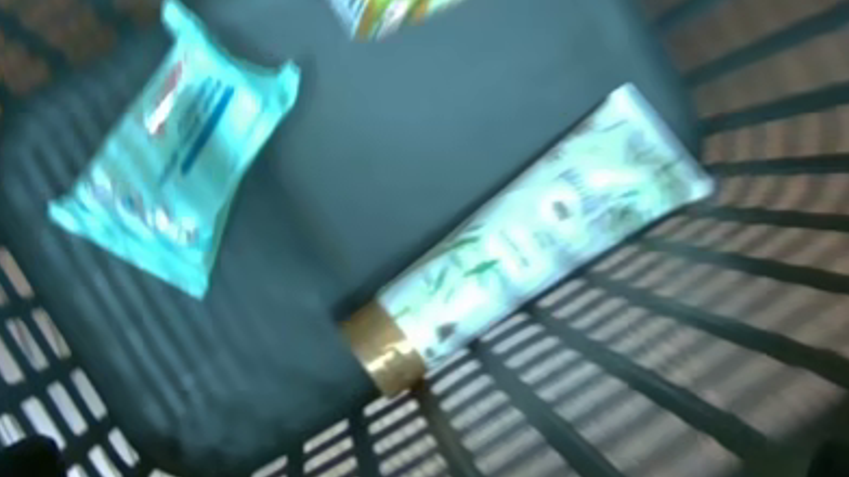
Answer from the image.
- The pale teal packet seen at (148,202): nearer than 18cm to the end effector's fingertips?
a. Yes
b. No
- b
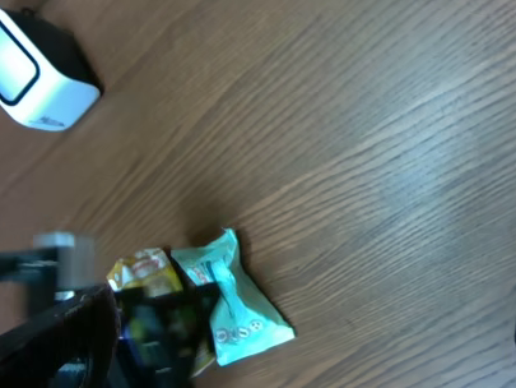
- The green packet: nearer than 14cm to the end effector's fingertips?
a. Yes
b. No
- b
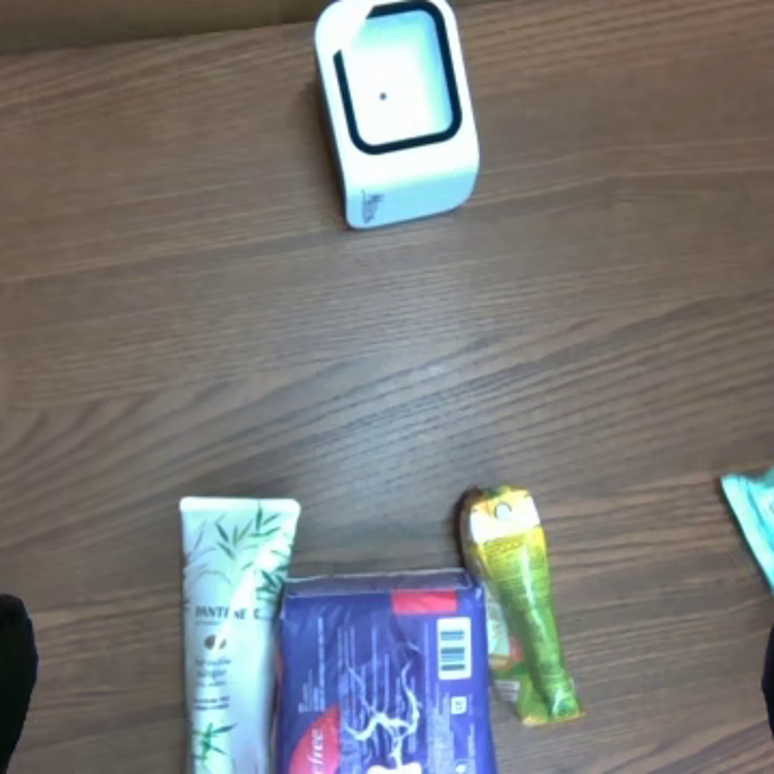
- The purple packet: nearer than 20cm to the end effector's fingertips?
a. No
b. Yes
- a
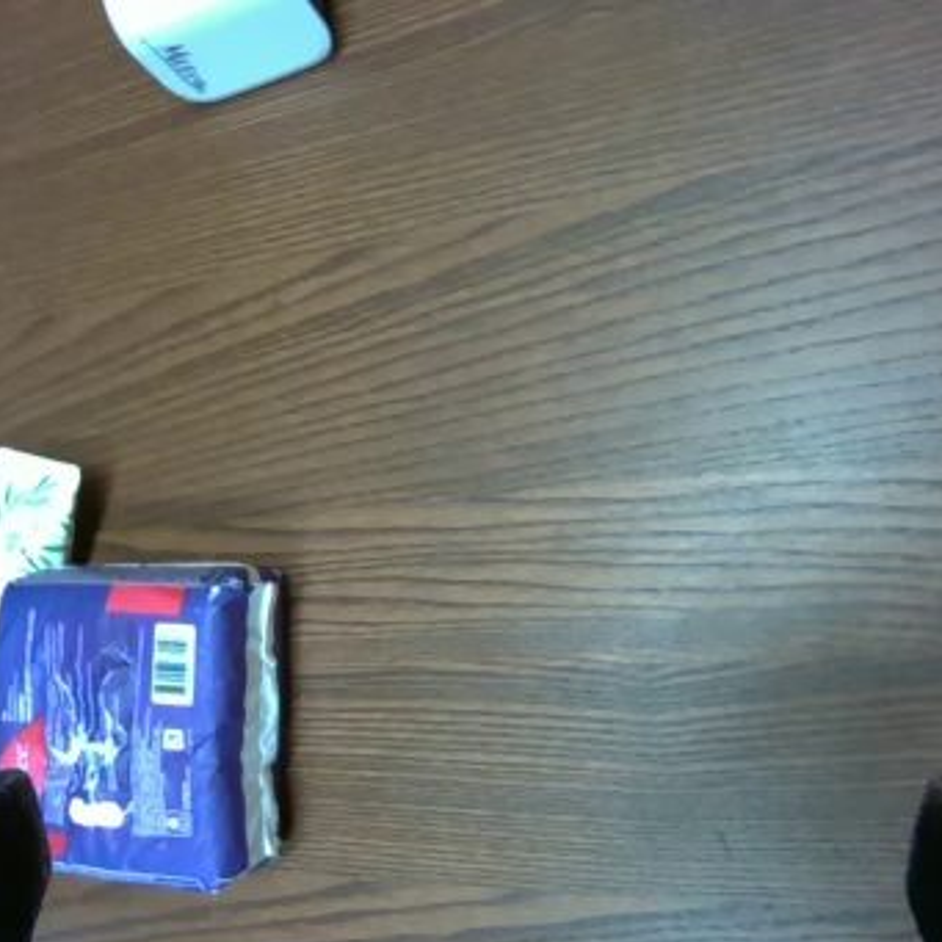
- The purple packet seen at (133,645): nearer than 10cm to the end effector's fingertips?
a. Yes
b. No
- b
